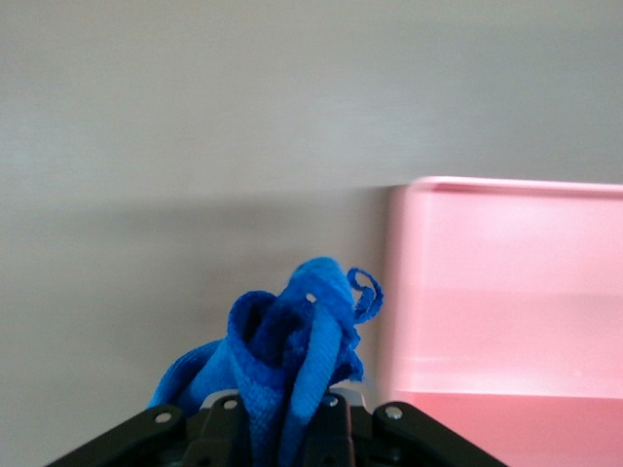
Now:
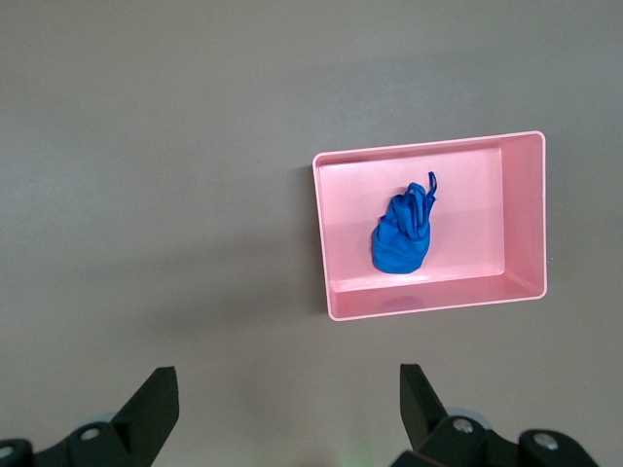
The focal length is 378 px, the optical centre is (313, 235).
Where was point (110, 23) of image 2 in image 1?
out of view
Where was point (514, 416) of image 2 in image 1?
out of view
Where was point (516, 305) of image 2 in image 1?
out of view
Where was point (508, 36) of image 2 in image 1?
out of view
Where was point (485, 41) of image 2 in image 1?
out of view
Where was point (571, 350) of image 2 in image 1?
out of view
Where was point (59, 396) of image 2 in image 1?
out of view
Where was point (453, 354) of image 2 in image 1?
out of view
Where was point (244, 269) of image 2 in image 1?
hidden
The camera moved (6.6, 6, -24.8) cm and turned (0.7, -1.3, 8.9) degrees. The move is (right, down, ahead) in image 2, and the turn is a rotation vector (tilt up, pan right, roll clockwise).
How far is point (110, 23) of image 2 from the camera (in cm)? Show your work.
Same point in image 1: out of view, so can't triangulate
Depth ≈ 57.3 cm
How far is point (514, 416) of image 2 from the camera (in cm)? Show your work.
Same point in image 1: out of view, so can't triangulate
Depth ≈ 68.7 cm
